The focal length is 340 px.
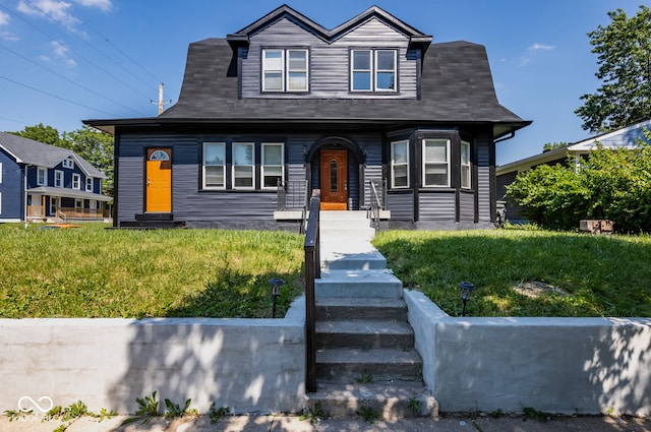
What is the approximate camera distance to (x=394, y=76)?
1178 centimetres

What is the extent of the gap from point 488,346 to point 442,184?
8486mm

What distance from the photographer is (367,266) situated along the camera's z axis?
525 centimetres

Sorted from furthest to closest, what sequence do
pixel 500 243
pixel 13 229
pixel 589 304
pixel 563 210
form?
1. pixel 563 210
2. pixel 13 229
3. pixel 500 243
4. pixel 589 304

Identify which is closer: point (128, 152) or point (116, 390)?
point (116, 390)

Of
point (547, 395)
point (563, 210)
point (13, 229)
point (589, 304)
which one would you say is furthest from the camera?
point (563, 210)

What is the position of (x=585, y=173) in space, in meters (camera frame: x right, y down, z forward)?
(7.78, -1.28, 10.04)

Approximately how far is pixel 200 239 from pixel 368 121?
6.62 m

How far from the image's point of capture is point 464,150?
11.1 meters

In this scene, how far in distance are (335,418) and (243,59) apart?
39.1 ft

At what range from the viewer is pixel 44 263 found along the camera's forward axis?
14.0 feet

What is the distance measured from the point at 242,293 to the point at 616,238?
7.65 metres

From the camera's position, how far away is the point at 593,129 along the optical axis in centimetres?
3170

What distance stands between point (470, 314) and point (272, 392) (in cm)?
203

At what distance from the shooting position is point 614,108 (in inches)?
1197

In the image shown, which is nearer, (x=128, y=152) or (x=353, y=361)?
(x=353, y=361)

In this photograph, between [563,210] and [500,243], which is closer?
[500,243]

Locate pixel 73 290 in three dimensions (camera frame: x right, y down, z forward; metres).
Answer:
(-2.78, 0.82, 3.70)

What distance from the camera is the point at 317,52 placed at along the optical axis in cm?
1185

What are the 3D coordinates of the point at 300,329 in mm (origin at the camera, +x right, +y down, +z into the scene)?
(-217, 991, 2916)

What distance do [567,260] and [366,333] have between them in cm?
332

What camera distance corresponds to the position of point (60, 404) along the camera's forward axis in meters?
2.91

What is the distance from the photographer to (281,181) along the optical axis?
442 inches
